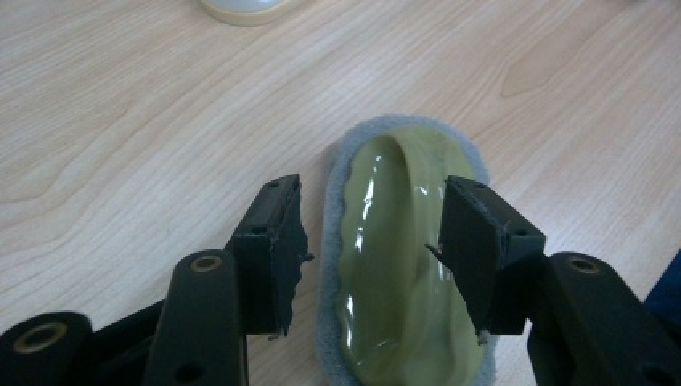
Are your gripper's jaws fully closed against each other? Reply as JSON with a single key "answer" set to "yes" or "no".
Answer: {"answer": "no"}
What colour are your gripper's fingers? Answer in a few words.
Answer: Black
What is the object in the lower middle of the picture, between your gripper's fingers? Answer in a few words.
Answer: A scrubbing brush or sponge with a handle
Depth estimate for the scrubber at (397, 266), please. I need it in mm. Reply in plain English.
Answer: Along the camera's viewing axis, the scrubber at (397, 266) is 134 millimeters out.
